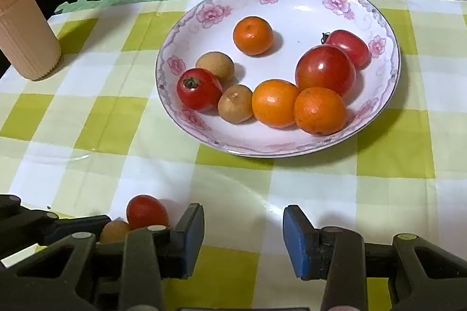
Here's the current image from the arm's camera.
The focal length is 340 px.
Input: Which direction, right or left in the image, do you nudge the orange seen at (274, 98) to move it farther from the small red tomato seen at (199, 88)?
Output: right
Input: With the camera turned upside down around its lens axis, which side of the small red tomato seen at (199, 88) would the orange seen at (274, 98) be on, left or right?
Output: left
